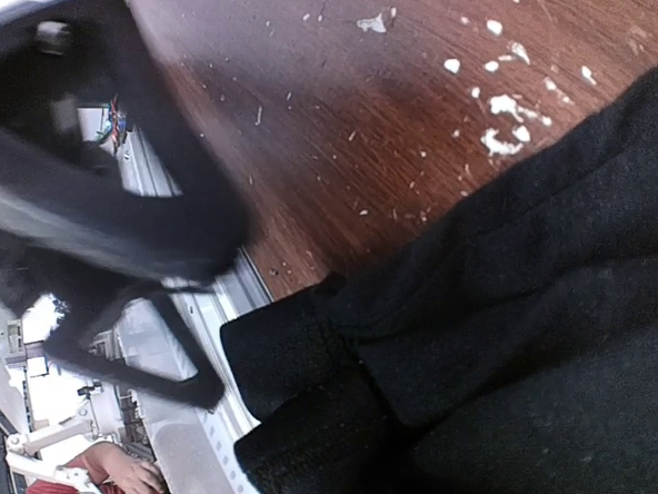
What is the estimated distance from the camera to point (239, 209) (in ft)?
0.20

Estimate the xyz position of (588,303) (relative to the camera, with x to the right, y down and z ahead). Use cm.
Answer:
(4.3, 0.9, 5.2)

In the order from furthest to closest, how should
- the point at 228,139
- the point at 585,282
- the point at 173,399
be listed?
the point at 228,139 > the point at 173,399 > the point at 585,282

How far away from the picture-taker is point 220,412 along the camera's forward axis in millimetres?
204

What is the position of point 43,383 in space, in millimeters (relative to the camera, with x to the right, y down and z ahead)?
(-2348, 1123, 2356)

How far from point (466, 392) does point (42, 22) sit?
4.68 inches

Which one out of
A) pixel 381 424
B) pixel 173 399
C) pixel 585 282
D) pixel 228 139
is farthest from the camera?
pixel 228 139

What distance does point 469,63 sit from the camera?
7.1cm

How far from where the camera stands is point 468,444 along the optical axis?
0.06 meters

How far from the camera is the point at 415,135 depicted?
3.34 inches

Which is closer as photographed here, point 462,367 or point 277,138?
point 462,367

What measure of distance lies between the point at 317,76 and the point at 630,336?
0.11 metres

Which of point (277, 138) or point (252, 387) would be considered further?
point (277, 138)

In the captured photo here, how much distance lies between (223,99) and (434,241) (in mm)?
132

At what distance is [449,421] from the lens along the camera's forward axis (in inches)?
2.64

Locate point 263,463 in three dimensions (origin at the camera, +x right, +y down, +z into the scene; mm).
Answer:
(-14, 46, 70)

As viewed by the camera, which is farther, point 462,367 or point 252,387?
point 252,387

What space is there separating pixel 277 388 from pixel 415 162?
65 millimetres

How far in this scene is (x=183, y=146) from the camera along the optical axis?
62 millimetres

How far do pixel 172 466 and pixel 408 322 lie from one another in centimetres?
48.9

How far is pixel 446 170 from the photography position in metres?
0.08

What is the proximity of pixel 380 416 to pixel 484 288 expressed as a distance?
3.5 centimetres

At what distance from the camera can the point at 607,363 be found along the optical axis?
46mm
